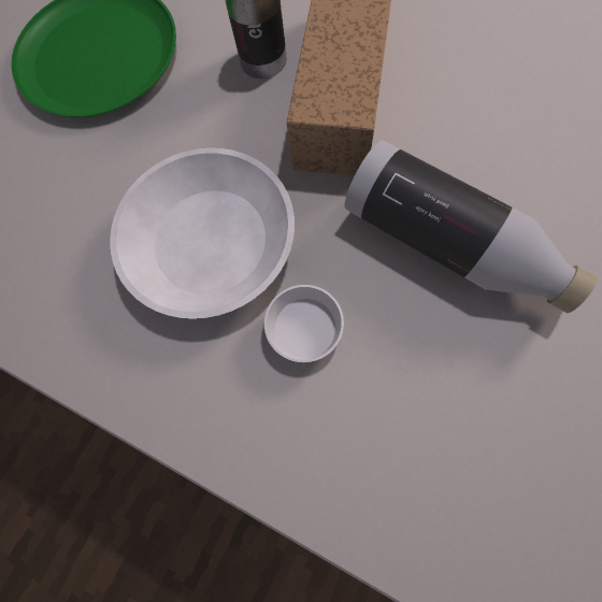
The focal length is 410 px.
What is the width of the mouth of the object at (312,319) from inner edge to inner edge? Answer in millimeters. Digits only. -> 53
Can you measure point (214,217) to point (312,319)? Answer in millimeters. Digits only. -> 118
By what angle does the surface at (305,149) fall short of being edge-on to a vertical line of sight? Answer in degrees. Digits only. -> 0
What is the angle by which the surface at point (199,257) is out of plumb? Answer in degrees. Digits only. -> 90
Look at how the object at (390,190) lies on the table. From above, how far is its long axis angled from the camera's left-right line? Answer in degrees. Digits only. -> 35
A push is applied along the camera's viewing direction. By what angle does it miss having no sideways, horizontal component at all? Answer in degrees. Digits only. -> 17
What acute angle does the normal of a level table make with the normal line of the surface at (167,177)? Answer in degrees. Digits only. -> 49
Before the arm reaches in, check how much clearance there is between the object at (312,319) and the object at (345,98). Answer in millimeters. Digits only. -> 107
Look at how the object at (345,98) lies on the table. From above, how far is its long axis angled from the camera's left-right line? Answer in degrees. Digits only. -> 81
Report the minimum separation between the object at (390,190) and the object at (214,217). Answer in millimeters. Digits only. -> 39
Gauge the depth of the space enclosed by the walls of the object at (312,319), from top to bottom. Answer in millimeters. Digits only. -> 18
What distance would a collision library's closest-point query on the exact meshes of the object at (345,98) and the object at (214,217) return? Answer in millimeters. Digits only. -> 24
